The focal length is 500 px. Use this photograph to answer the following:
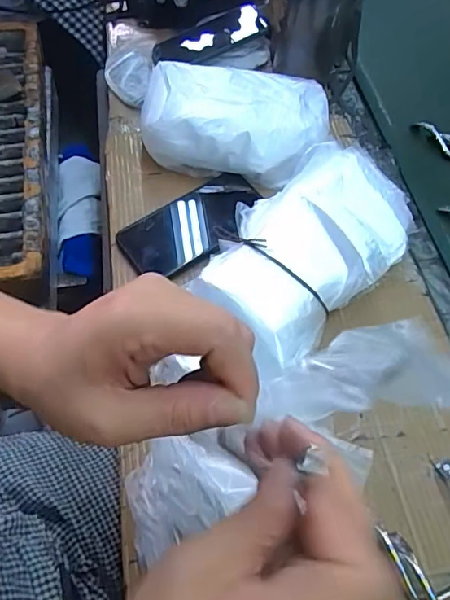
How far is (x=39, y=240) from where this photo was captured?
25.01 inches

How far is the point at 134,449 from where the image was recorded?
44.2 centimetres

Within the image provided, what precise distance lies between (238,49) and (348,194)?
307 millimetres

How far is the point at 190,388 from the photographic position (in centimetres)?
22.0

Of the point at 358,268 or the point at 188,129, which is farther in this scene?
the point at 188,129

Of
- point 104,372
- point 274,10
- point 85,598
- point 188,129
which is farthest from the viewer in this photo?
point 274,10

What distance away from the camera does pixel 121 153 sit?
0.585m

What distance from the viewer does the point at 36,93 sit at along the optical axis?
0.753m

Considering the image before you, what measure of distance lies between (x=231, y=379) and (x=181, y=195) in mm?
372

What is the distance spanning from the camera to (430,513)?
0.444 meters

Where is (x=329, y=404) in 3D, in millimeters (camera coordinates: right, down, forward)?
(52, 50, 264)

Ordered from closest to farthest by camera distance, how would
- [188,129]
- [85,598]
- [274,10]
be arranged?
[85,598] → [188,129] → [274,10]

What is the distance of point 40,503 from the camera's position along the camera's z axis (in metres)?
0.468

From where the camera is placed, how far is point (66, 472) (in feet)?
1.612

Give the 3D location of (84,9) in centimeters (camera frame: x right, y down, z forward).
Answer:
(-25.4, -52.4, 81.6)

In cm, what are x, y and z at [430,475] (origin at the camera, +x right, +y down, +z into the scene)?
(17.4, 14.3, 45.7)

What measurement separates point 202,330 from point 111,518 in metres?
0.341

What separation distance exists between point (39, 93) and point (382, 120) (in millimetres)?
534

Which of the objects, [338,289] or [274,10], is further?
[274,10]

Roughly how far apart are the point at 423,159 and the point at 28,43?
0.688 metres

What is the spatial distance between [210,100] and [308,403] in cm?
39.2

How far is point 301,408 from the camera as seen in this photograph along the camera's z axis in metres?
0.262

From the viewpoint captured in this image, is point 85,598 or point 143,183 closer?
point 85,598
